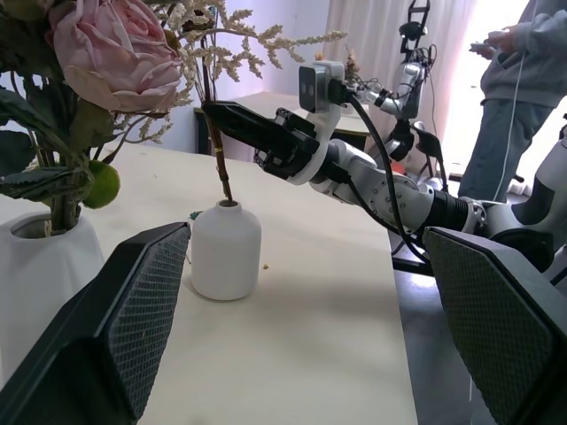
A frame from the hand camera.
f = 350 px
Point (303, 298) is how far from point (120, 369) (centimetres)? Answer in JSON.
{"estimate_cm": 33.4}
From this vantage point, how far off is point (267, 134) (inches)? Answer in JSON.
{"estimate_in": 12.4}
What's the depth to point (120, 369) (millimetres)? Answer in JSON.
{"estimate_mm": 60}
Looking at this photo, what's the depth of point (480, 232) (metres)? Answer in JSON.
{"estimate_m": 0.374}
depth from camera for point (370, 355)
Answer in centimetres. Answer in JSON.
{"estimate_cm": 31.9}
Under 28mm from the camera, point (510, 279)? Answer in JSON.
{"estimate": false}
